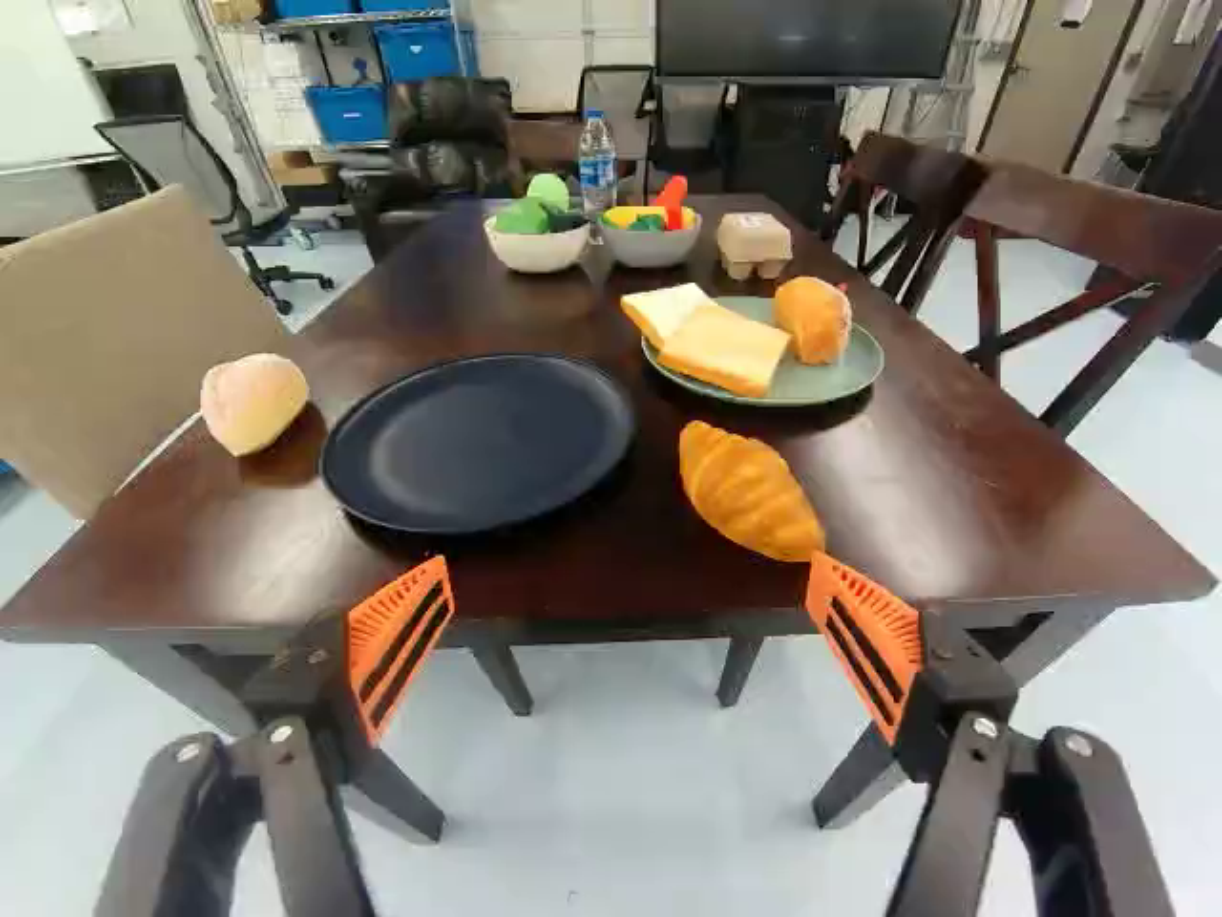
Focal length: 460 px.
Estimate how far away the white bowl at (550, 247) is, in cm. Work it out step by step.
Physical size ~ 13.2 cm
Edges: (490, 243), (583, 250)
Size in the image = sqrt((583 - 490)**2 + (250 - 243)**2) = 93 px
Depth = focal length * physical size / size in the image = 460 * 13.2 / 93 = 65.3 cm
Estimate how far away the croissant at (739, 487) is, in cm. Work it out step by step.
Physical size ~ 10.8 cm
Edges: (681, 458), (821, 528)
Size in the image = sqrt((821 - 681)**2 + (528 - 458)**2) = 157 px
Depth = focal length * physical size / size in the image = 460 * 10.8 / 157 = 31.6 cm
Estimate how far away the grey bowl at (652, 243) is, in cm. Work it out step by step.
Physical size ~ 13.5 cm
Edges: (610, 248), (697, 238)
Size in the image = sqrt((697 - 610)**2 + (248 - 238)**2) = 88 px
Depth = focal length * physical size / size in the image = 460 * 13.5 / 88 = 70.6 cm
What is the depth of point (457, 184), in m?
2.52
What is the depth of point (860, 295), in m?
0.64
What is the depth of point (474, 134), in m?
2.45
